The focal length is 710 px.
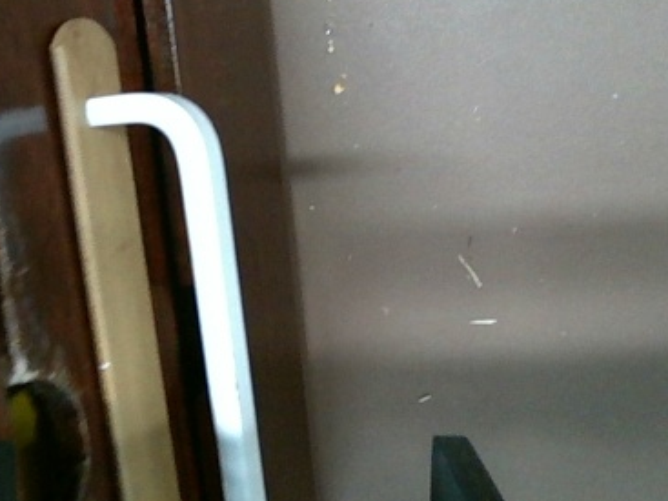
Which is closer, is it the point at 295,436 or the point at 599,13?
the point at 599,13

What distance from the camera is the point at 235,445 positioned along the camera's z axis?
0.184m

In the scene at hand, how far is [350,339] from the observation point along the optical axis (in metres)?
0.341

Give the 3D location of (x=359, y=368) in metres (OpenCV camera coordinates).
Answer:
(0.011, 0.056, 0.344)

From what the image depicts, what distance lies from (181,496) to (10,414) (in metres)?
0.083

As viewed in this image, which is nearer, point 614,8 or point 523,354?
point 614,8

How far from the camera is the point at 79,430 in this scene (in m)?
0.169

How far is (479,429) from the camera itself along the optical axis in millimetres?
339

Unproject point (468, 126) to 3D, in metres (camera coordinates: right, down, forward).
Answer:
(0.057, -0.053, 0.305)

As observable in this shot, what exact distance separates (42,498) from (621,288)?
0.798ft

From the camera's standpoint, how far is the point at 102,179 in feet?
0.580

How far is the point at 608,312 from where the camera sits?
313 millimetres

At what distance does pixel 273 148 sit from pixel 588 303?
150mm

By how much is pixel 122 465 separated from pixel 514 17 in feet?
0.741

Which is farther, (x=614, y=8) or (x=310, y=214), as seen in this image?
(x=310, y=214)

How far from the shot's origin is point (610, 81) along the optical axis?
289mm

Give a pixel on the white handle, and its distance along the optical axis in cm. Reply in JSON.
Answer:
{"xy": [228, 378], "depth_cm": 18.0}

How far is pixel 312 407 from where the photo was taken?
35.5cm

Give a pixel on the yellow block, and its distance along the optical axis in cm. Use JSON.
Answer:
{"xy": [20, 421], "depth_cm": 15.1}

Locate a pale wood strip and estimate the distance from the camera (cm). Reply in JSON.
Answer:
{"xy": [110, 343], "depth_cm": 17.7}
